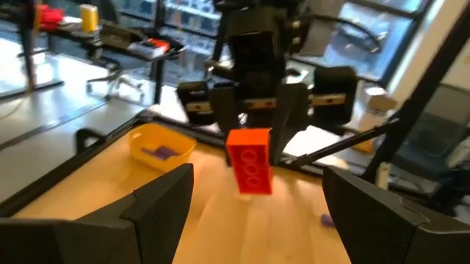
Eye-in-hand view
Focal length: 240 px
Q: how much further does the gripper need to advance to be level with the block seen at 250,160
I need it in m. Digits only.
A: 0.088
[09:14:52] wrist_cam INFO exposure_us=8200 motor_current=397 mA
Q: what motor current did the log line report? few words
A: 397 mA
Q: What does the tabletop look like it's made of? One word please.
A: Wood
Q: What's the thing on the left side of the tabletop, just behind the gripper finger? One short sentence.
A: It's a yellow-orange plastic bin with a small purplish item in it.
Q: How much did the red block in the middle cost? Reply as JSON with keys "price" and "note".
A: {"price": null, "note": "can't tell the price from a photo"}
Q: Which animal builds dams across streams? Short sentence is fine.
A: Beavers build dams across streams.
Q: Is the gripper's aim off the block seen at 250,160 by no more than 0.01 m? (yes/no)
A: no
